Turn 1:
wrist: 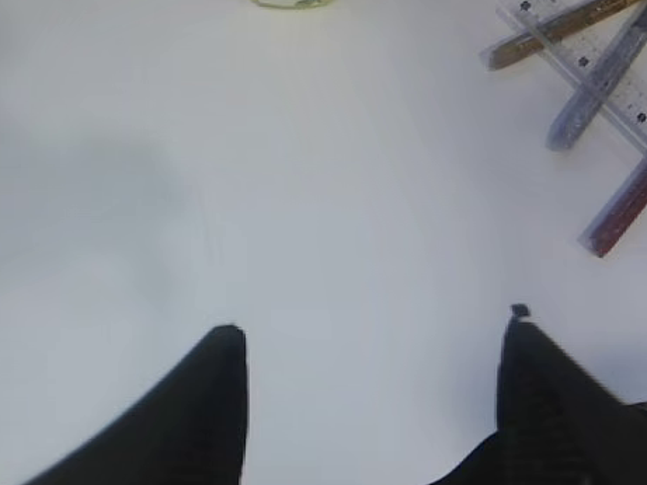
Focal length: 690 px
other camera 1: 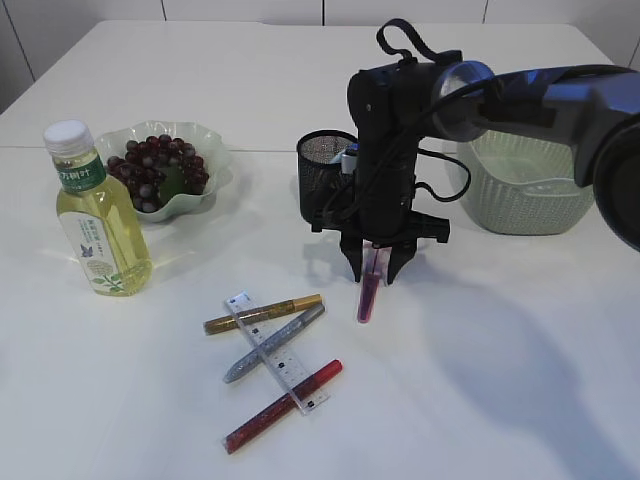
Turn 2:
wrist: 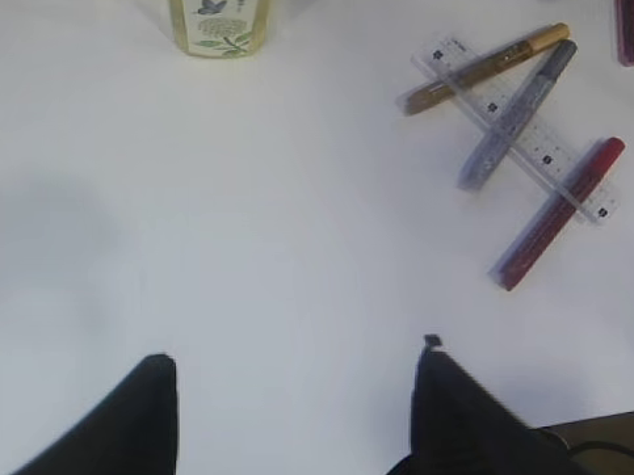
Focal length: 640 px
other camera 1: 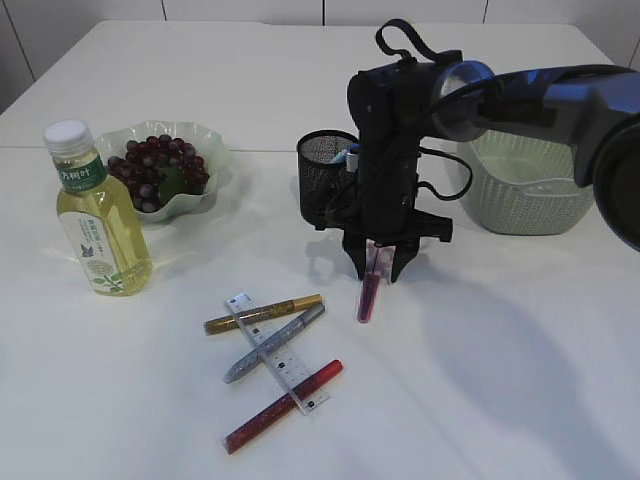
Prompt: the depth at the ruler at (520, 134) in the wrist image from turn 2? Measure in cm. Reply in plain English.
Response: It's about 45.1 centimeters away.

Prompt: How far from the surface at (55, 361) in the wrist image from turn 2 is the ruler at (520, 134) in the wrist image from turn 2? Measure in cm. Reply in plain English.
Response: Around 33.6 centimeters, point to point.

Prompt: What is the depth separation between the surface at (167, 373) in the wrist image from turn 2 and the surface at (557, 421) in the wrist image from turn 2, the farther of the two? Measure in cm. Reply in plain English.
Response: I'd say 31.9 centimeters.

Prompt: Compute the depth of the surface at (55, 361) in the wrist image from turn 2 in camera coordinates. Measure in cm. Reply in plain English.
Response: Around 38.1 centimeters.

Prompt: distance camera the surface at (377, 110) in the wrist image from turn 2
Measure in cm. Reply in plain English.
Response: It's about 43.8 centimeters away.

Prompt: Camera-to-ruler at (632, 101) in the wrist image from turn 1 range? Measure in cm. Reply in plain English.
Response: Estimated at 43.0 centimeters.

